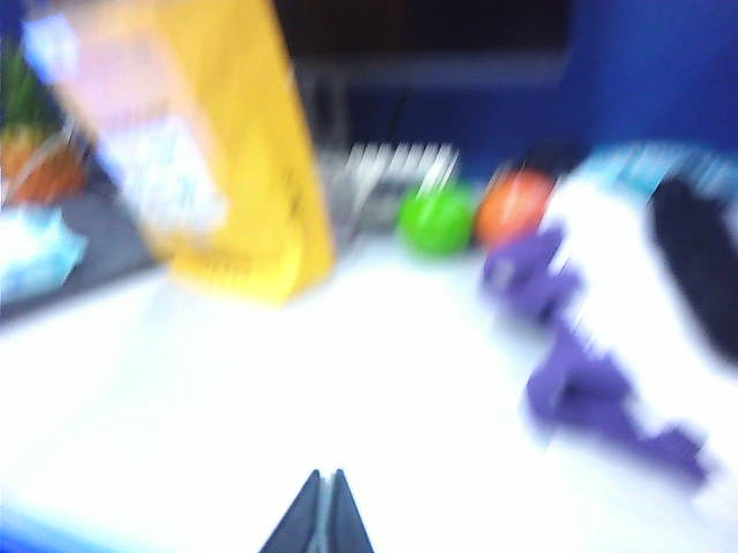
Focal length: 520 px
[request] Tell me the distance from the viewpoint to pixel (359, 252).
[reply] Roughly 575 mm.
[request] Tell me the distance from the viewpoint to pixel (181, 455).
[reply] Roughly 325 mm.
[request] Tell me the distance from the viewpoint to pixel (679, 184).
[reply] Roughly 478 mm.
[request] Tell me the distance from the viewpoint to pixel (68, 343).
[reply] Roughly 446 mm.
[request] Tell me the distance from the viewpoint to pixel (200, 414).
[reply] Roughly 357 mm.
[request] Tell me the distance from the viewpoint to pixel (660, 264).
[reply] Roughly 391 mm.
